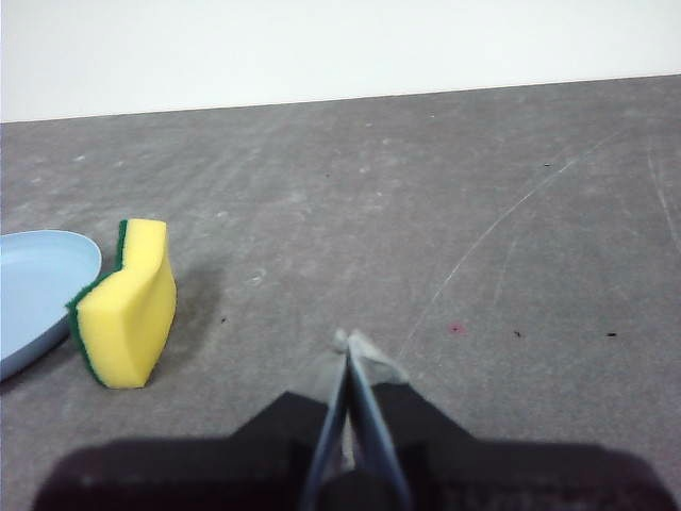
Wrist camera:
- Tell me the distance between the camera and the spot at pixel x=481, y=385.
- 10.6in.
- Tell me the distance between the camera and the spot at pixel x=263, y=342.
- 12.5in.
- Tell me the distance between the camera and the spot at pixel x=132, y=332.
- 10.7in.
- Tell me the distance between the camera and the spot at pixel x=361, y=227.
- 16.8in.
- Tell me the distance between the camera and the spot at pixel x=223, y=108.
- 31.9in.
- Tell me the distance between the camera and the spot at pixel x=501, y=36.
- 27.5in.
